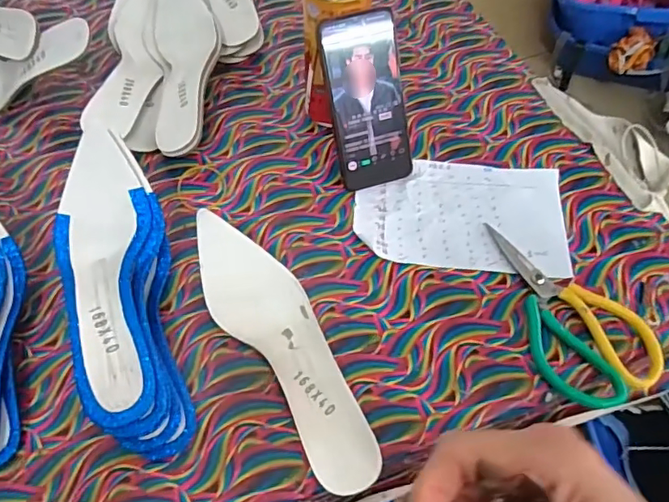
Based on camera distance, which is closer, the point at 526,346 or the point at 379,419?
the point at 379,419

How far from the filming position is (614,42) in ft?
5.25

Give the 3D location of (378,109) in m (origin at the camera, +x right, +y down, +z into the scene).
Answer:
(0.044, -0.141, 0.538)

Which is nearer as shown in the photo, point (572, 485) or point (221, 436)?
point (572, 485)

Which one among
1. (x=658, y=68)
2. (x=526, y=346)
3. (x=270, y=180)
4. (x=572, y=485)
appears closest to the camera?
(x=572, y=485)

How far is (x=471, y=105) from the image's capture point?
641mm

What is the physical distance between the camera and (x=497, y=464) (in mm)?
223

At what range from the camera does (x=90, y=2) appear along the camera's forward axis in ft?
2.43

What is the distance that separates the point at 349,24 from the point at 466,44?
25.7 cm

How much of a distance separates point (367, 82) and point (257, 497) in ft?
1.26

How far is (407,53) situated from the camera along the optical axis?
0.69m

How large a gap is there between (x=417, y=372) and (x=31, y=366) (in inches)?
12.98

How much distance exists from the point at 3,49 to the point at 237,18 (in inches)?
10.79

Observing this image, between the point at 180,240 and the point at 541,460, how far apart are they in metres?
0.39

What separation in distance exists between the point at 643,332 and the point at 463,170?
0.23m

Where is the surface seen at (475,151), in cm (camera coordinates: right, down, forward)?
(15.4, -11.0, 59.9)

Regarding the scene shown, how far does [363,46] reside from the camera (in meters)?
0.51

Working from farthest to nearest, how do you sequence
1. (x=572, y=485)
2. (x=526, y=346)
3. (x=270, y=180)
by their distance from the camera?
(x=270, y=180) → (x=526, y=346) → (x=572, y=485)

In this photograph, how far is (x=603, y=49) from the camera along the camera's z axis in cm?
163.8

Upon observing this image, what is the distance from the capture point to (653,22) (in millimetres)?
1526

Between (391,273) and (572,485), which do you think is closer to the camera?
(572,485)

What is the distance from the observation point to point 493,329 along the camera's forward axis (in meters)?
0.48

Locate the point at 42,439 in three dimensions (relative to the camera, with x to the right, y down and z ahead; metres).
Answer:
(-0.232, 0.150, 0.410)
